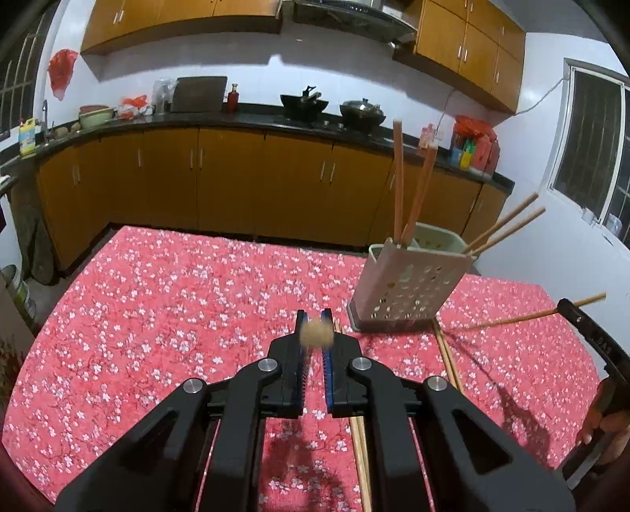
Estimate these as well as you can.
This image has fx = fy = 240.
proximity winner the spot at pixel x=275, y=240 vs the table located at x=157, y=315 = the table located at x=157, y=315
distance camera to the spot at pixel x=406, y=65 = 1.39 m
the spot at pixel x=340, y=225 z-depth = 1.55 m
